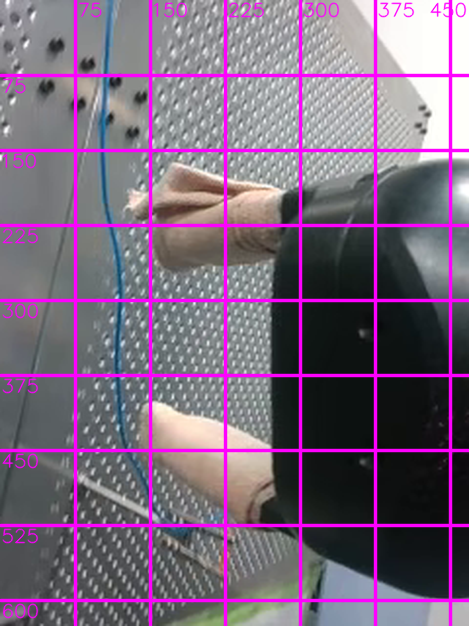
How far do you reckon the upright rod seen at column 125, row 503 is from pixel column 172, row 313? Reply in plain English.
The upright rod seen at column 125, row 503 and pixel column 172, row 313 sit about 0.188 metres from each other.
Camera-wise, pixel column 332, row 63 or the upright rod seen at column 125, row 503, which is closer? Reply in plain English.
Comparing pixel column 332, row 63 and the upright rod seen at column 125, row 503, the smaller distance from the camera belongs to the upright rod seen at column 125, row 503.
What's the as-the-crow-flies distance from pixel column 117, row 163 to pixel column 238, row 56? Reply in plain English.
In the real scene, pixel column 117, row 163 and pixel column 238, row 56 are separated by 0.197 metres, point to point.
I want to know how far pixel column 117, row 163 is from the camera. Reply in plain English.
The range from the camera to pixel column 117, row 163 is 0.494 metres.
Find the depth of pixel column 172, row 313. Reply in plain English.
The distance from the camera to pixel column 172, row 313 is 0.592 metres.
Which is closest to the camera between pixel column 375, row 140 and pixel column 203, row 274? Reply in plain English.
Depth-wise, of pixel column 375, row 140 and pixel column 203, row 274, the nearer is pixel column 203, row 274.
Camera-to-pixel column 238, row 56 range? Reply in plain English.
Pixel column 238, row 56 lies at roughly 0.598 metres from the camera.
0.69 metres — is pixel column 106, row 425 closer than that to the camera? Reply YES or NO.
YES
